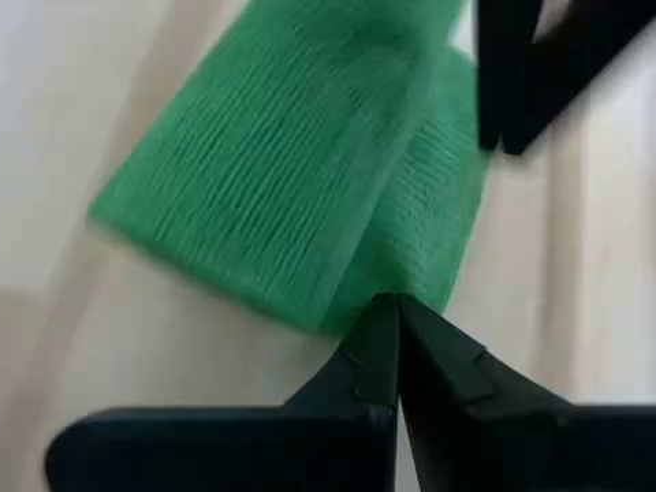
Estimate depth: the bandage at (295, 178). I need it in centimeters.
10.7 cm.
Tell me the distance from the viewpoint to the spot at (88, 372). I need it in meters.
I'd estimate 0.098 m.
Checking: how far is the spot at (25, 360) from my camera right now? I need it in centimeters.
Roughly 9.6 cm.
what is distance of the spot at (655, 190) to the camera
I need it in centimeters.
15.1 cm from the camera.
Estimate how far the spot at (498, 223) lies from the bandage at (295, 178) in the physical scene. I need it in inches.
Somewhere around 2.6 in.
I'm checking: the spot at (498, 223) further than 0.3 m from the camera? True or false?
False.
